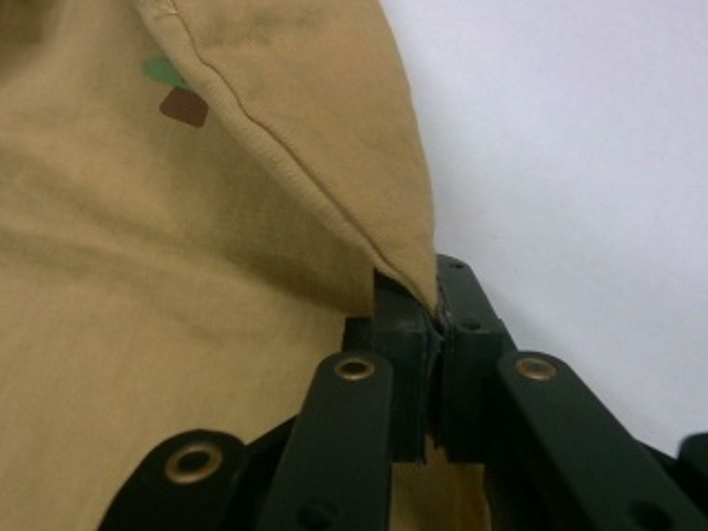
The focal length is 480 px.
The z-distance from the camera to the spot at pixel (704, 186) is 5.4 in.
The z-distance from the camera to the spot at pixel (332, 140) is 4.3 in.
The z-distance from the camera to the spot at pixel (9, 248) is 4.5 in.
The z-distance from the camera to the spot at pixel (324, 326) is 4.3 in.
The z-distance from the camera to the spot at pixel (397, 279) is 3.6 in.
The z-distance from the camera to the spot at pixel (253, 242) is 4.5 in.
